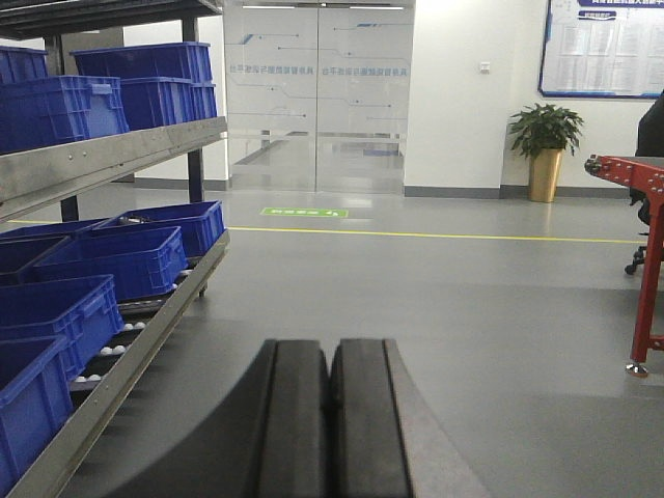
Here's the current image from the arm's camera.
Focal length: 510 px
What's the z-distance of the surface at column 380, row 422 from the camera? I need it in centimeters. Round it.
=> about 9 cm
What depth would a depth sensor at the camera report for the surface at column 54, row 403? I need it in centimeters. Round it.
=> about 94 cm
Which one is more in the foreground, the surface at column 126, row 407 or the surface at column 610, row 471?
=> the surface at column 610, row 471
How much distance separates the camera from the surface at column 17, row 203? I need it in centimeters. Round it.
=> about 81 cm
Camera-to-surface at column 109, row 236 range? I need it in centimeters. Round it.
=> about 177 cm
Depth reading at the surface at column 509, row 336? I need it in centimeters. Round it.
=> about 225 cm
